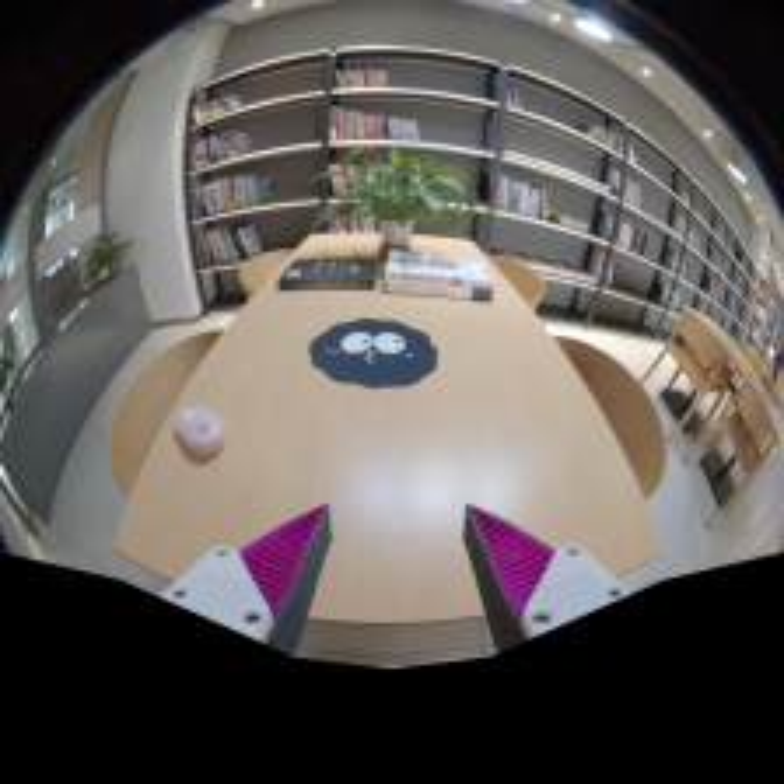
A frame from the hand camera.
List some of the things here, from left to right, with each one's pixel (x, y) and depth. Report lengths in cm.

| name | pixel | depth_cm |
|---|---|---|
| wooden chair | [152, 397] | 49.8 |
| white computer mouse | [197, 425] | 33.3 |
| wooden chair | [257, 271] | 100.5 |
| black book | [306, 274] | 72.2 |
| dark cartoon mouse pad | [365, 351] | 52.1 |
| green potted plant | [397, 190] | 68.1 |
| thick white book | [404, 264] | 74.1 |
| thick white book | [460, 292] | 71.1 |
| wooden table | [509, 428] | 40.9 |
| wooden chair | [530, 285] | 99.0 |
| wooden chair | [621, 397] | 55.6 |

